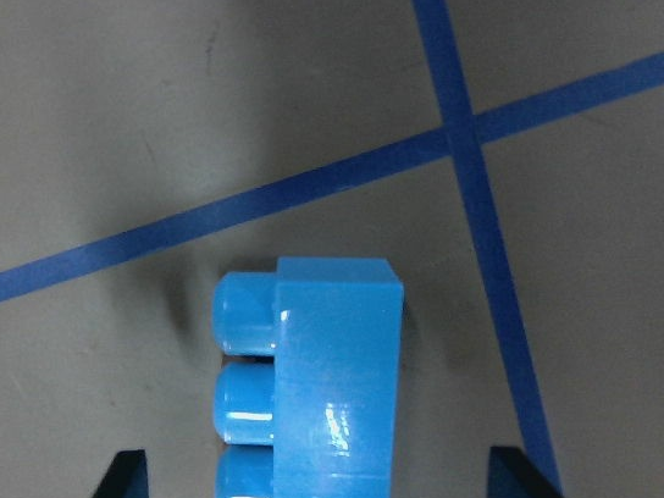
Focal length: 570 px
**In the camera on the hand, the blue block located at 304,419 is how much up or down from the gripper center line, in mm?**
3 millimetres up

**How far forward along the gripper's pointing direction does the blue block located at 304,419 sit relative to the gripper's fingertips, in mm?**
19 millimetres

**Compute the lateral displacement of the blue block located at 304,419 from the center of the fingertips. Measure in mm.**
4 millimetres left

